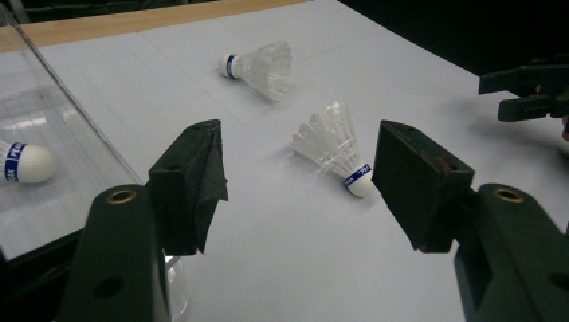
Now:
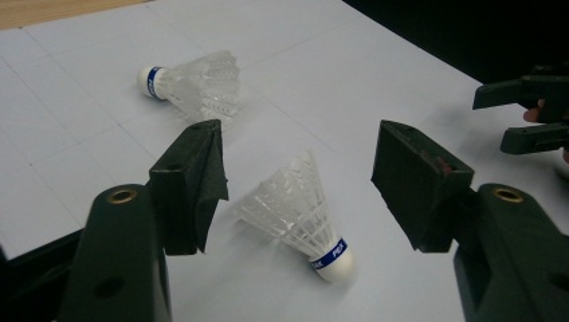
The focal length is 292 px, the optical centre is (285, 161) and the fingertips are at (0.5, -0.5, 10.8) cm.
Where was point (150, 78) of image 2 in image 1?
[229, 61]
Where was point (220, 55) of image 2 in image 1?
[279, 45]
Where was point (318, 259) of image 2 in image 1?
[350, 176]
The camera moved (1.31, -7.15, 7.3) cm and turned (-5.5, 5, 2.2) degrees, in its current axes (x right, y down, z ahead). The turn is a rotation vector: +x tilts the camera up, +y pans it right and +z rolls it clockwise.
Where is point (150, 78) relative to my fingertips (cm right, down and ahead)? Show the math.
Match in image 1: (229, 61)
Lens distortion: small
Without the rotation = (229, 61) rotated by (5.5, -5, -2.2) degrees = (195, 29)
Disparity in y = 29 - 78 = -49 px
Pixels from centre = 29 - 161 = -132 px
Depth = (focal length * move down - pixels from centre * move ahead) / disparity = (292 * (-7.15) - (-132) * 7.3) / (-49) = (-2087.8 - (-963.6)) / (-49) = -1124.2 / (-49) = 22.9 cm
Right of the camera = (x - centre x) * depth / focal length = (150 - 285) * 22.9 / 292 = -10.6 cm
Down from the camera = (y - centre y) * depth / focal length = (78 - 161) * 22.9 / 292 = -6.5 cm
From the fingertips = (right, down, depth) - fingertips = (-10.6, -6.5, 22.9) - (0.5, -0.5, 10.8) = (-11.1, -6.0, 12.1) cm
Between the fingers? no
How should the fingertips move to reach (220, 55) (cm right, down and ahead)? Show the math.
Match in image 1: (279, 45)
Lens distortion: small
Without the rotation = (279, 45) rotated by (5.5, -5, -2.2) degrees = (247, 11)
Disparity in y = 11 - 55 = -44 px
Pixels from centre = 11 - 161 = -150 px
Depth = (focal length * move down - pixels from centre * move ahead) / disparity = (292 * (-7.15) - (-150) * 7.3) / (-44) = (-2087.8 - (-1095)) / (-44) = -992.8 / (-44) = 22.6 cm
Right of the camera = (x - centre x) * depth / focal length = (220 - 285) * 22.6 / 292 = -5.0 cm
Down from the camera = (y - centre y) * depth / focal length = (55 - 161) * 22.6 / 292 = -8.2 cm
From the fingertips = (right, down, depth) - fingertips = (-5.0, -8.2, 22.6) - (0.5, -0.5, 10.8) = (-5.5, -7.7, 11.8) cm
Between the fingers? no
